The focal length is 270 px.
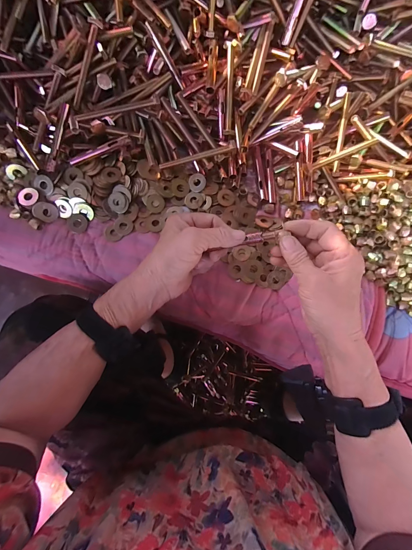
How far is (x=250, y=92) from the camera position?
1.151 feet

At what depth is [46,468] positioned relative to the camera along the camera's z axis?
74.0 centimetres

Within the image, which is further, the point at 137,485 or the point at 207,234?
the point at 137,485

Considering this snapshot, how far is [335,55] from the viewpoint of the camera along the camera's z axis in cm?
37.3

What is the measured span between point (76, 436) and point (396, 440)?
34.7 centimetres

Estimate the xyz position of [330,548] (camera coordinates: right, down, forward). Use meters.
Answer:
(0.109, 0.240, 0.237)

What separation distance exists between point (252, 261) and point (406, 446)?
243 mm

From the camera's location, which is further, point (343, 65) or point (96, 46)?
point (343, 65)

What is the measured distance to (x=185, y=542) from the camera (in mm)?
232

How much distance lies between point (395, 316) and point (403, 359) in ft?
0.183

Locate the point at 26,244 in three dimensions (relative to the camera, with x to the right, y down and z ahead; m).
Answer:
(-0.227, -0.039, 0.342)

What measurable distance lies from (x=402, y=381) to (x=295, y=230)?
259mm

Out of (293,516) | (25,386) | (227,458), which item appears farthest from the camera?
(227,458)

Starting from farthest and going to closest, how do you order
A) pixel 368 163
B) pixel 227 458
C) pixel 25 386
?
pixel 368 163 → pixel 227 458 → pixel 25 386

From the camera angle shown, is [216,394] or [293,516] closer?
[293,516]

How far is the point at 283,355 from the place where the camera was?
1.273 feet

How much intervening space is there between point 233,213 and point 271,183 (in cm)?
7.4

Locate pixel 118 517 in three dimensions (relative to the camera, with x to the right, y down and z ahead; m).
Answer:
(-0.079, 0.220, 0.249)

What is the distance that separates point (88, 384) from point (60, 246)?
176mm

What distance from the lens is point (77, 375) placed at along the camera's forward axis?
0.849 ft

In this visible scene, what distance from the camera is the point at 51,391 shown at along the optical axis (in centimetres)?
25.1

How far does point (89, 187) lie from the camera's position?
0.351 metres

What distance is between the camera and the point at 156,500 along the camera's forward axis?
0.279 metres
